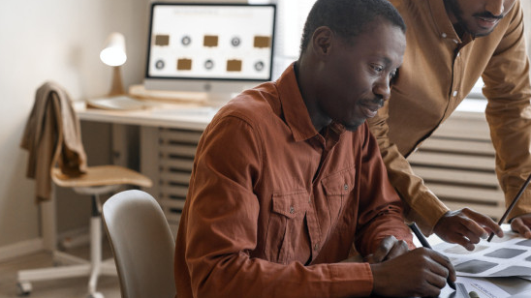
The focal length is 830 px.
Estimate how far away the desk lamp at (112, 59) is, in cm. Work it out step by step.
Opposite edges: (113, 32), (113, 96)
Actual size: about 31.8 cm
Size in pixels = 96 - 32 = 64 px
Distance from the camera = focal length * actual size / size in pixels = 830 * 31.8 / 64 = 412.4 cm
